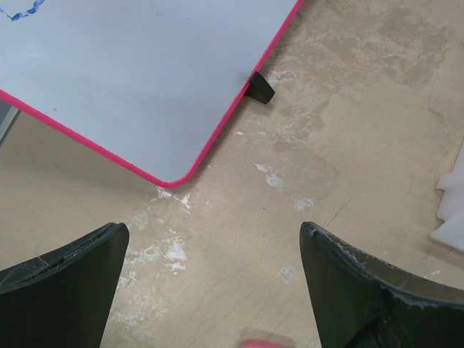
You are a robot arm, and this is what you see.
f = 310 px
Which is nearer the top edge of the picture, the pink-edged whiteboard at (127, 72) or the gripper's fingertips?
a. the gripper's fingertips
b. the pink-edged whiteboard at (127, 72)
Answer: b.
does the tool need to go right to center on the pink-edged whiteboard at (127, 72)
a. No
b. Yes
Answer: a.
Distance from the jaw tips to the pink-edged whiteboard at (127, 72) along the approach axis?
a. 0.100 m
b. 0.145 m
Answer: b.
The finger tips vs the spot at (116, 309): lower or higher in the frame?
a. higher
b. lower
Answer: a.
